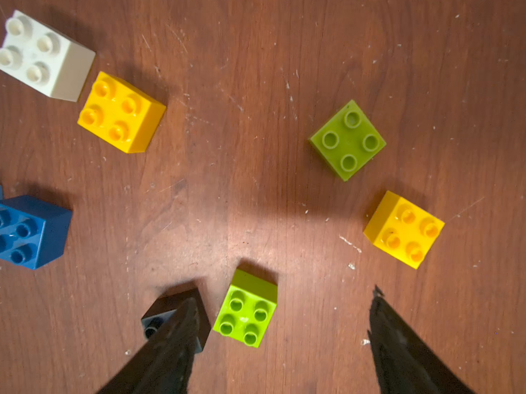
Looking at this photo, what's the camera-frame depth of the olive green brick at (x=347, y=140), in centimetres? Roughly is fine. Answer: Roughly 14 cm.
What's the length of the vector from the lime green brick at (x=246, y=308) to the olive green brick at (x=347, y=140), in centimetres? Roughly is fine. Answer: Roughly 11 cm.
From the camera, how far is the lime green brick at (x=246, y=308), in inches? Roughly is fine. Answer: Roughly 6 in.
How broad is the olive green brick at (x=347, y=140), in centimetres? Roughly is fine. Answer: Roughly 3 cm.
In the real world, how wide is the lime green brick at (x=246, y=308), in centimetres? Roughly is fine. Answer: Roughly 3 cm.
